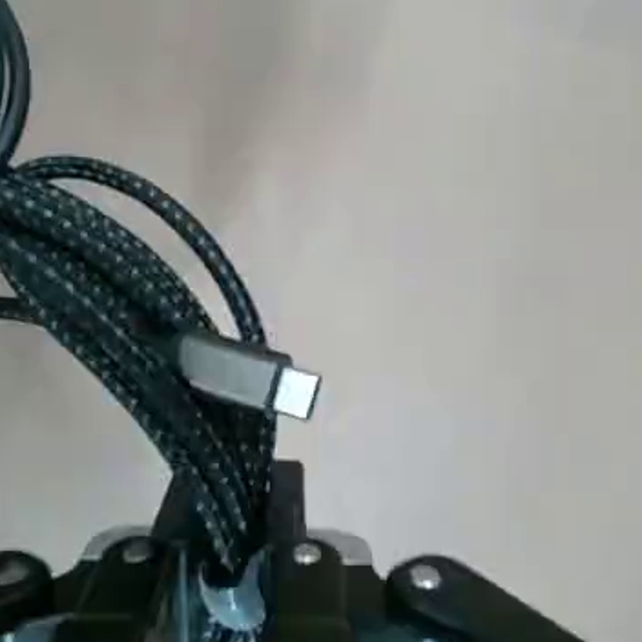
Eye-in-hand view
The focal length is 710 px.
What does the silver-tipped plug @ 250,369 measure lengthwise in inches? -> 1.0 inches
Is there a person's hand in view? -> No, none is visible.
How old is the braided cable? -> The photo doesn't show how old the cable is, so I can't tell.
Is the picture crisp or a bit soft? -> A bit soft and blurry.
